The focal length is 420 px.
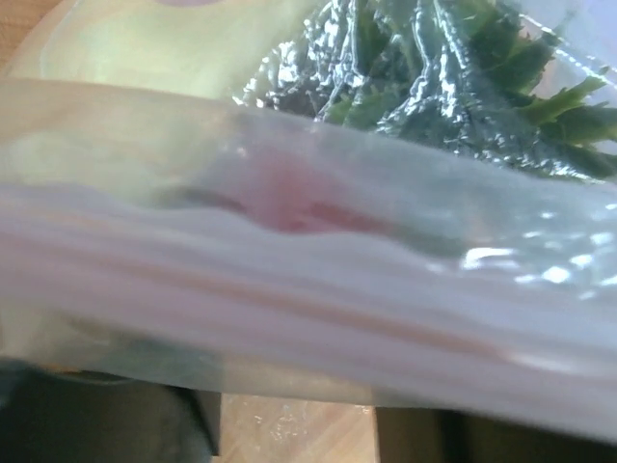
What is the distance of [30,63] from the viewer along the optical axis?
0.123 m

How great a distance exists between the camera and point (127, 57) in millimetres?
137

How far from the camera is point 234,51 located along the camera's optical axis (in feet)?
0.502

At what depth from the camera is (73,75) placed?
0.421 feet

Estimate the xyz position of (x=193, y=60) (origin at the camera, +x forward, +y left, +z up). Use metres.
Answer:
(0.147, 0.041, 0.060)

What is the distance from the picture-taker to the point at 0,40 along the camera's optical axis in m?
0.119

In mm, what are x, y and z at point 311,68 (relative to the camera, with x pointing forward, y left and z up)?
(166, -1, 65)

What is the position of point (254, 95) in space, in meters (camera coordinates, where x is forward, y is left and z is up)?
(0.154, 0.020, 0.050)

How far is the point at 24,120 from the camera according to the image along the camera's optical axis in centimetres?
11.7

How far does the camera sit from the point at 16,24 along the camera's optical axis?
12.3 centimetres

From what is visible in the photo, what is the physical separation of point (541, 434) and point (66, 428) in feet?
0.118

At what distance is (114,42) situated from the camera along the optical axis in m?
0.135

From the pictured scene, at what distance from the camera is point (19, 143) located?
114 millimetres
